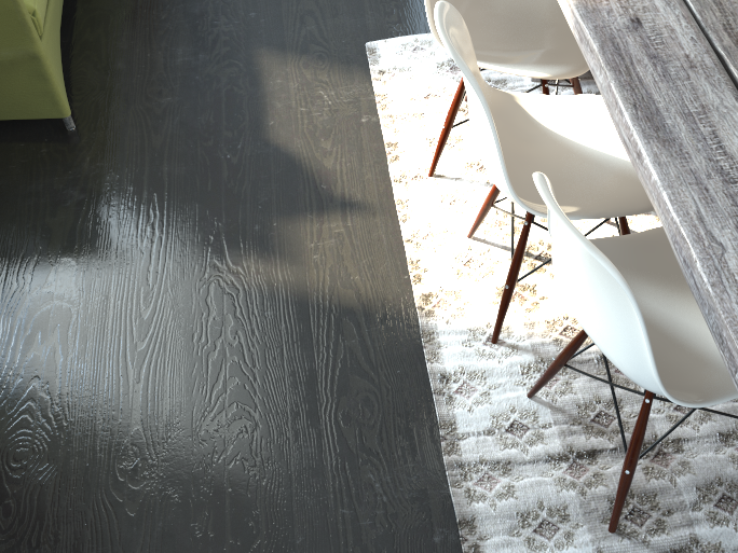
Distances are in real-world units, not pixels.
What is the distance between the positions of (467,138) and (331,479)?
1.26 meters

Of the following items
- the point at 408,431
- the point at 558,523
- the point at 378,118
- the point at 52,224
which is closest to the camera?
the point at 558,523

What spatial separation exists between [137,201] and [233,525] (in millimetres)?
1168

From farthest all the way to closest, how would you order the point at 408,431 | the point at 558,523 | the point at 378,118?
1. the point at 378,118
2. the point at 408,431
3. the point at 558,523

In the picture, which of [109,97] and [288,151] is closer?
[288,151]

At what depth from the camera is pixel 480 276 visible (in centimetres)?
256

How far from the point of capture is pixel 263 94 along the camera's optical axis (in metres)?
3.21

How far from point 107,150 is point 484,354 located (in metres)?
1.44

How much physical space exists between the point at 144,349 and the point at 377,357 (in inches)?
23.7

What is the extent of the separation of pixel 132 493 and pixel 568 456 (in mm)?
992

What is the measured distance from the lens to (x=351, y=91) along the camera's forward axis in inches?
126

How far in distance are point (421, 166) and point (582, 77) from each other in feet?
2.25

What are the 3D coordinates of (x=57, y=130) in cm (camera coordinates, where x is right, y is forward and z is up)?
(-101, 314, 47)

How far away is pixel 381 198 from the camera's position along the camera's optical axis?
281cm

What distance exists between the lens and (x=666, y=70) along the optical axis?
1825 millimetres

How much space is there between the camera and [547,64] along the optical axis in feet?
8.17

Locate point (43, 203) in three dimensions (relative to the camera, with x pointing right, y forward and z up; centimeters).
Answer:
(-98, 289, 22)

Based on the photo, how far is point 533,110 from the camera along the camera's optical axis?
2.36m

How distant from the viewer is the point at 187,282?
2.62 meters

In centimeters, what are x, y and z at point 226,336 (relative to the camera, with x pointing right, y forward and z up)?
(-37, 248, -16)

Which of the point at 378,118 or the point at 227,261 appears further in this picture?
the point at 378,118

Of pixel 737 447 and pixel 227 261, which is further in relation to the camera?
pixel 227 261

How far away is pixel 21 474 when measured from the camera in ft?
7.28
